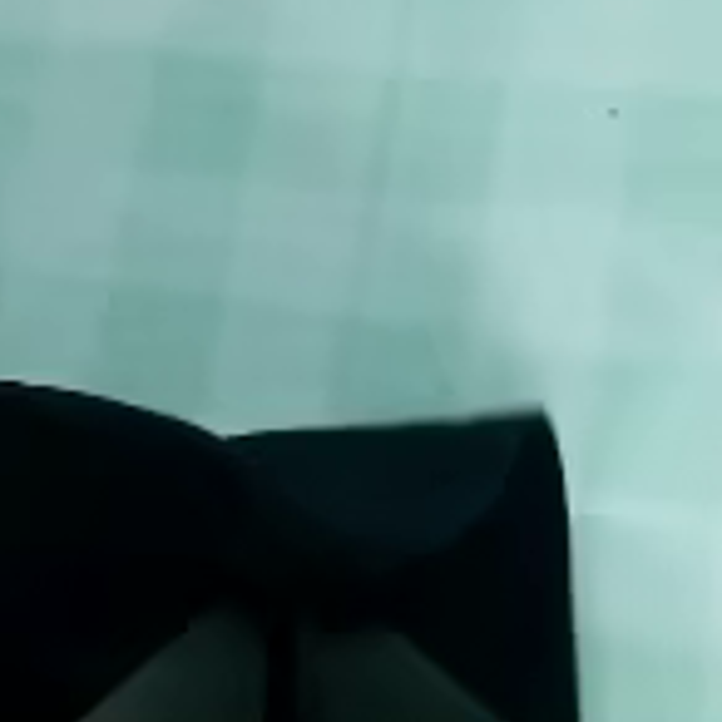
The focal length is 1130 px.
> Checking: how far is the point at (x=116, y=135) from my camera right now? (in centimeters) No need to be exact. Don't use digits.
thirty-eight centimetres
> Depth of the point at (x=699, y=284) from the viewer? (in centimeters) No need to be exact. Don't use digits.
thirty-four centimetres
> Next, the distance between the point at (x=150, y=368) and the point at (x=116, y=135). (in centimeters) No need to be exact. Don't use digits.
eight centimetres
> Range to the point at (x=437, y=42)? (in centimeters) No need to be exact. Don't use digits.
thirty-six centimetres
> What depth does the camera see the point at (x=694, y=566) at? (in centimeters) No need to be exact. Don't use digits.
thirty-three centimetres
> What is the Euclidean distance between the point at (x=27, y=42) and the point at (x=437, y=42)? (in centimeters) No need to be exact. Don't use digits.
fourteen centimetres
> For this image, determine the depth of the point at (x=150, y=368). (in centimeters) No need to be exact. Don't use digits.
thirty-seven centimetres
